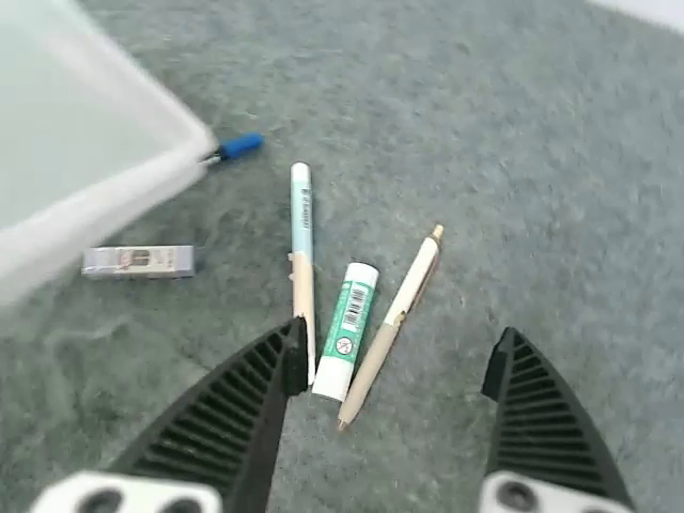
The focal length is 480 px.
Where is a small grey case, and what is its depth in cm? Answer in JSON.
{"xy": [140, 260], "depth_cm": 28.7}
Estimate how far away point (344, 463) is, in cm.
27.0
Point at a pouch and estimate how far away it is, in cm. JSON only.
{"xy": [75, 160], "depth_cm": 31.4}
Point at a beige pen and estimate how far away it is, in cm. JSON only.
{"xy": [405, 305], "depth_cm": 30.3}
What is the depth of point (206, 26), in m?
0.364
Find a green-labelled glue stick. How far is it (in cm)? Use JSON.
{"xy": [347, 330], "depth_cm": 29.3}
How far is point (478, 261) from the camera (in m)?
0.321
